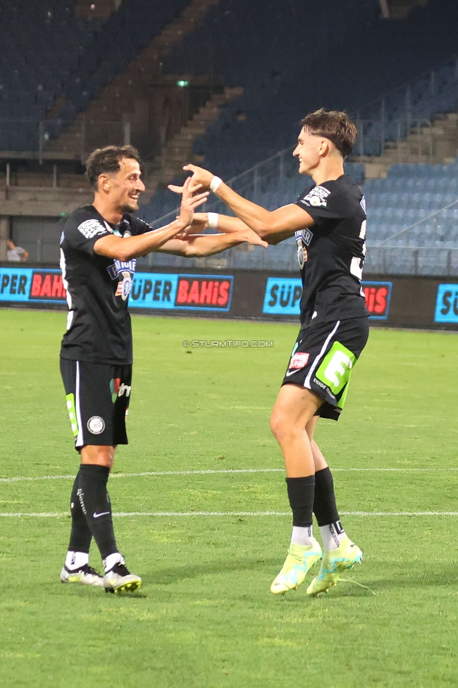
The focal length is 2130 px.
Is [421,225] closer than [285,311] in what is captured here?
No

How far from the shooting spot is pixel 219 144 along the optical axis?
7906cm

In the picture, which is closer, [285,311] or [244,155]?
[285,311]

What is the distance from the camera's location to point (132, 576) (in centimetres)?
990

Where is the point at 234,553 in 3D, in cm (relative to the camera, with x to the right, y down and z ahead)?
(3, 114, 1162)

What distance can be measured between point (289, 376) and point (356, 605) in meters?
1.33

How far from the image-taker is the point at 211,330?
47312mm

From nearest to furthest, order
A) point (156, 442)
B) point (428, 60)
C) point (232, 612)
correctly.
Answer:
1. point (232, 612)
2. point (156, 442)
3. point (428, 60)

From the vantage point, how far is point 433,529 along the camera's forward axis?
13055 mm

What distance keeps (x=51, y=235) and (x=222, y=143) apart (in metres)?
7.27

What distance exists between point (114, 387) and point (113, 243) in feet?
2.69

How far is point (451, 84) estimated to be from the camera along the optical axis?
69.9 meters

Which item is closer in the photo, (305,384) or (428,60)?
(305,384)

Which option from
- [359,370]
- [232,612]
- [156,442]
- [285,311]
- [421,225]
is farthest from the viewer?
[421,225]

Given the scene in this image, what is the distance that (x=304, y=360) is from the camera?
10570 mm

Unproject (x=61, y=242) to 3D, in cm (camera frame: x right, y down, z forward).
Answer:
(-88, -53, 1119)

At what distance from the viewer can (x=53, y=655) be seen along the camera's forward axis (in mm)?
8070

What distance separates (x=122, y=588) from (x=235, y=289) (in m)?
44.1

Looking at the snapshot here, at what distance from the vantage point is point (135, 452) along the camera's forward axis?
18484 millimetres

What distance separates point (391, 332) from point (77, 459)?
3076cm

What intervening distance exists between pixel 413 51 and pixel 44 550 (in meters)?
66.2

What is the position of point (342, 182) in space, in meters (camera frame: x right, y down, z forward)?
(0.57, -0.81, 10.70)

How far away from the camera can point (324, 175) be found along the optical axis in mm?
10867
